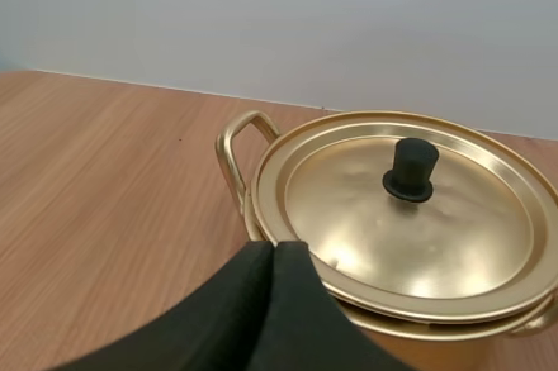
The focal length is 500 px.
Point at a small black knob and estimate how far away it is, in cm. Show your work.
Pixel: (406, 182)
Edge pixels: (405, 199), (415, 138)
Size in the image = sqrt((415 - 405)**2 + (199 - 138)**2) = 62 px
Physical size ~ 3.1 cm
Distance = focal length * physical size / size in the image = 500 * 3.1 / 62 = 25.0 cm
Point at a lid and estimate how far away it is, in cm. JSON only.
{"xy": [431, 228], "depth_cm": 23.7}
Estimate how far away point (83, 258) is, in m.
0.292
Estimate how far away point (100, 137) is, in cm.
40.8
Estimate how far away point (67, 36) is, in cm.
47.8
